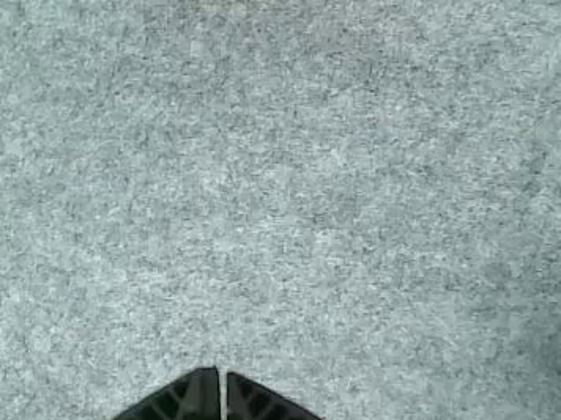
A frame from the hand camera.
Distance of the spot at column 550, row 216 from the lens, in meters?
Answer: 0.230 meters.
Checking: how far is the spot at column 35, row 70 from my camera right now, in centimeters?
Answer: 31.3 centimeters.
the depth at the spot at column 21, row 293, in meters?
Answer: 0.286 meters.
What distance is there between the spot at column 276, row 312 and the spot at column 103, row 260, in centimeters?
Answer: 7.6 centimeters.
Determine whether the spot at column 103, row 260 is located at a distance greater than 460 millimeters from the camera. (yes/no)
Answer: No.
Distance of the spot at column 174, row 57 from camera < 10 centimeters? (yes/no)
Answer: No.
